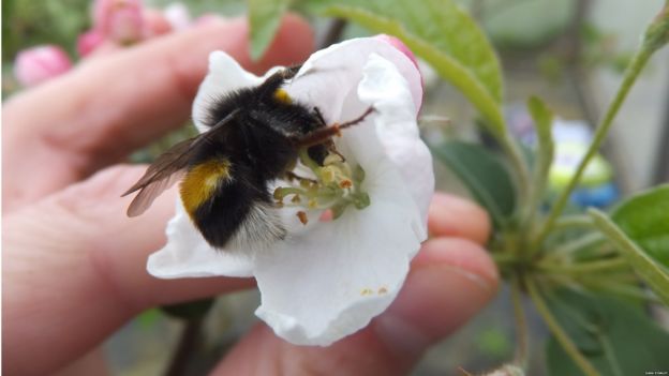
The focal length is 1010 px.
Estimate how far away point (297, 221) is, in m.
0.135
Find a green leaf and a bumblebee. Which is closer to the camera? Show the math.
Green leaf: at (543, 148), depth ≈ 15.7 cm
Bumblebee: at (239, 162), depth ≈ 11.9 cm
Compare the depths: 11.9 < 15.7
Closer to the camera: bumblebee
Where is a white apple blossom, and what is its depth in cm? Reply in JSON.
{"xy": [352, 242], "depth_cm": 12.9}
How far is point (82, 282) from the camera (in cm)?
15.4
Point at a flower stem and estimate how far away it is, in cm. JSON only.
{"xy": [596, 140], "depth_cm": 14.4}
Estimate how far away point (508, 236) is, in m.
0.169
